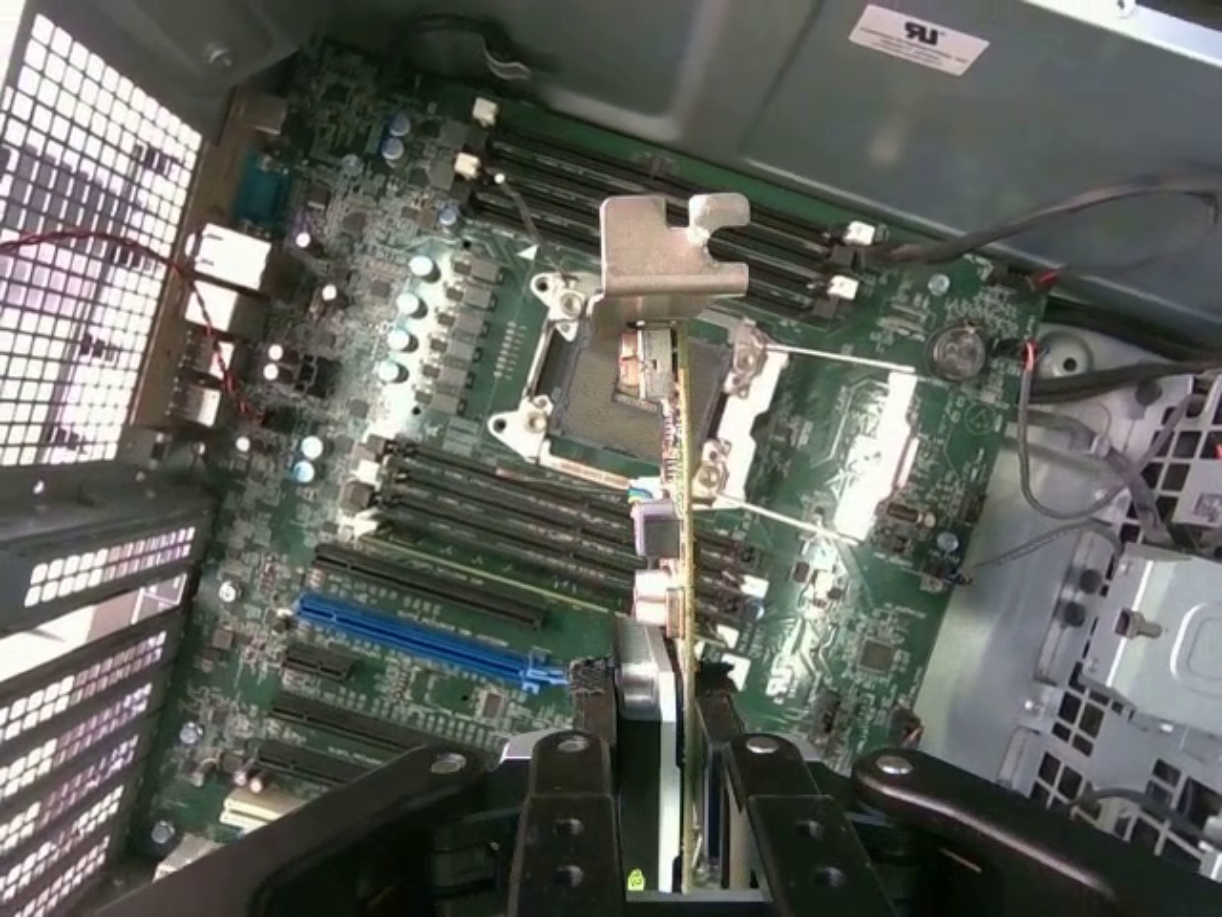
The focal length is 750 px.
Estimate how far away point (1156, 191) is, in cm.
19.9
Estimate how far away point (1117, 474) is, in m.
0.309
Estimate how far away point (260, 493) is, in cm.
28.9
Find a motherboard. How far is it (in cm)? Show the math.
Pixel: (434, 457)
Opposite edges: (214, 434), (933, 641)
Apparent size = sqrt((933 - 214)^2 + (641 - 434)^2) = 748 px
Real size: about 29.2 cm
Depth = focal length * real size / apparent size = 750 * 29.2 / 748 = 29.3 cm
